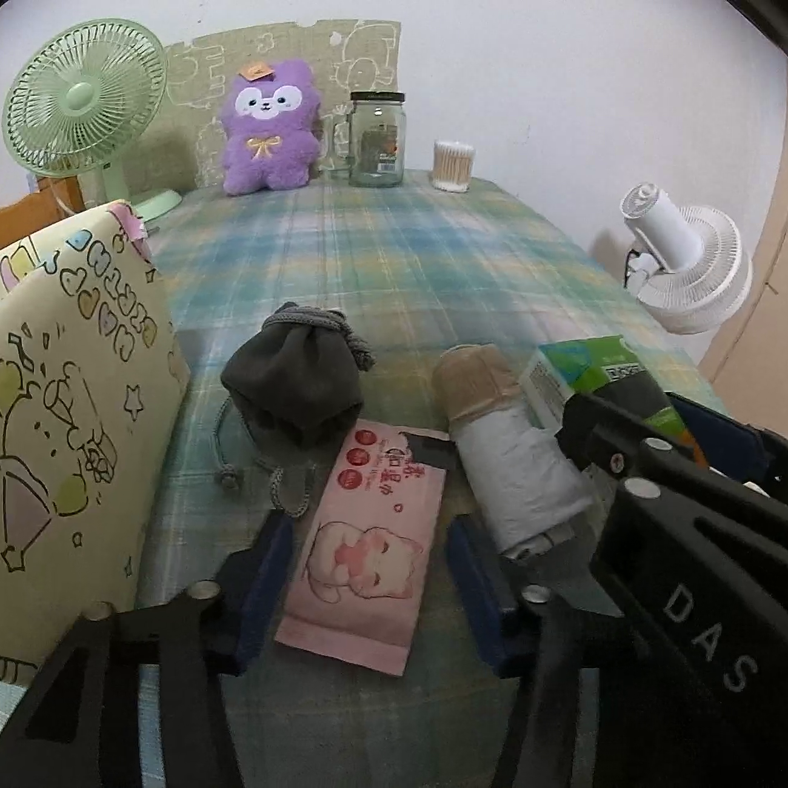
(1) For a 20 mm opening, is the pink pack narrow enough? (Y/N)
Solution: N
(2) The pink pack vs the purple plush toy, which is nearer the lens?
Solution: The pink pack
